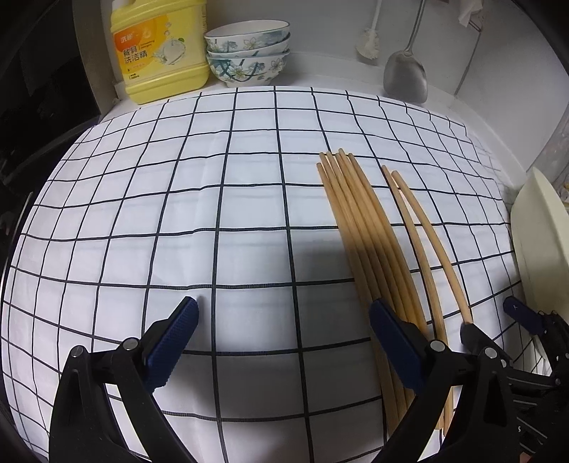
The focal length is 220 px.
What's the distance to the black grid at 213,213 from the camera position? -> The black grid at 213,213 sits about 14.6cm away.
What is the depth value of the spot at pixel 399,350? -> It's roughly 7.2cm from the lens.
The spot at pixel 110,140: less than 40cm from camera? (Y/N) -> Y.
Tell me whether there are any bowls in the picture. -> Yes, there are bowls in the picture.
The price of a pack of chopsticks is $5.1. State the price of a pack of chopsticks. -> $5.1
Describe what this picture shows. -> A robot gripper reaches over a white surface with dark grid lines, where several wooden chopsticks lie near a yellow bottle, stacked bowls and a metal utensil.
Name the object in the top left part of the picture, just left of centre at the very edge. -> It is a yellow plastic bottle with an orange and white label.
